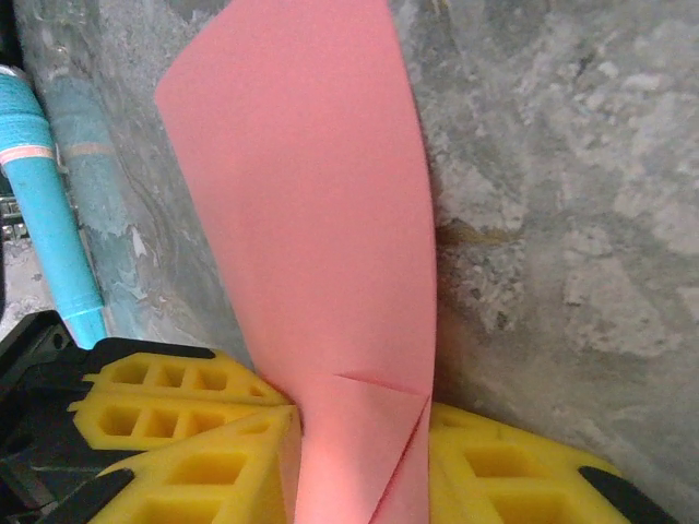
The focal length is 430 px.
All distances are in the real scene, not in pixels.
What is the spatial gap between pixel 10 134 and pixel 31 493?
1.071 feet

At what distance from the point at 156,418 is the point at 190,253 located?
8.0 cm

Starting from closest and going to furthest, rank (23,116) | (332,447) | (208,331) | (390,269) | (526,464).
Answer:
(526,464), (390,269), (332,447), (208,331), (23,116)

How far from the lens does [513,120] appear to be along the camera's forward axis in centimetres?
6.7

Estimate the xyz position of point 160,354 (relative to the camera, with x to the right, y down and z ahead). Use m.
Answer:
(-0.066, 0.032, 0.146)

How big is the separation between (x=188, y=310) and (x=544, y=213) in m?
0.176

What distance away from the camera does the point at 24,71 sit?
391 mm

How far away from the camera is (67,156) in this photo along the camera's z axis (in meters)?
0.337

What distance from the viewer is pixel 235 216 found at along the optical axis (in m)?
0.140

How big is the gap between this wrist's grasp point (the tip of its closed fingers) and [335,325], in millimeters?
26

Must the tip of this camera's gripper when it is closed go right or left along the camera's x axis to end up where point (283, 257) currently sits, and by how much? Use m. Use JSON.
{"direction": "left", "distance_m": 0.020}

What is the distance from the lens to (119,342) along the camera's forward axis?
0.146m

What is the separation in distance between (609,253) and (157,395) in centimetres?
12.5

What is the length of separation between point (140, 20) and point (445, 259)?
16.4cm

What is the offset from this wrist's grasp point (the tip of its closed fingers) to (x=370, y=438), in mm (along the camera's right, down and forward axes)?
(4, 9, 14)

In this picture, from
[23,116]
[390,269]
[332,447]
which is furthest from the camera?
[23,116]

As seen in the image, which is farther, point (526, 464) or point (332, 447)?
point (332, 447)

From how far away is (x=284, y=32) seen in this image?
0.331 feet

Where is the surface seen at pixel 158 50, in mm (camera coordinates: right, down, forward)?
(-73, -81, 161)

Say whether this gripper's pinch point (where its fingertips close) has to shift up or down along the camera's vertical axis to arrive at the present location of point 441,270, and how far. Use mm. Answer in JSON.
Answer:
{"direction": "up", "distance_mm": 34}

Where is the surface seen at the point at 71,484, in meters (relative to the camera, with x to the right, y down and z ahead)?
(-0.070, 0.056, 0.106)

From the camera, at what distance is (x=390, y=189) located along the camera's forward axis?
8.7cm

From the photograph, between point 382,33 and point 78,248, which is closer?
point 382,33

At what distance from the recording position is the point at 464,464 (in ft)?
0.216

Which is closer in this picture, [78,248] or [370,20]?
[370,20]

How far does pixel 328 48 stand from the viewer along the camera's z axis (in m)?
0.092

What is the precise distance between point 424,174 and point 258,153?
0.190ft
